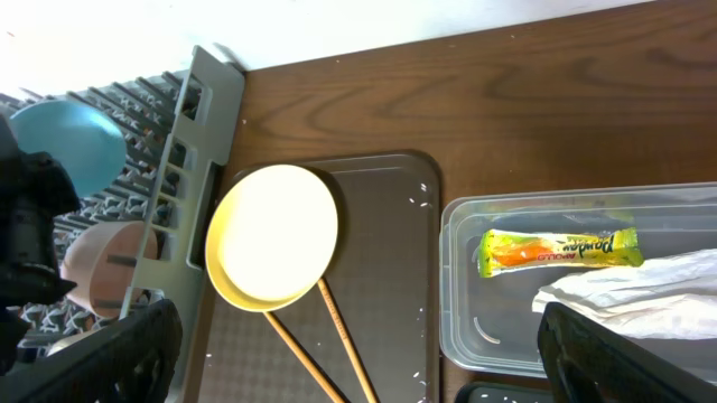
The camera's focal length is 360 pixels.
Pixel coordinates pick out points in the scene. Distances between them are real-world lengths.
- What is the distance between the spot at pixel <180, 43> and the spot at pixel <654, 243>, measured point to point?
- 0.63 meters
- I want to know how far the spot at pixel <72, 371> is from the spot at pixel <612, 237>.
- 0.38 meters
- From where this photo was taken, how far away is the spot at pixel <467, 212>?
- 0.39 meters
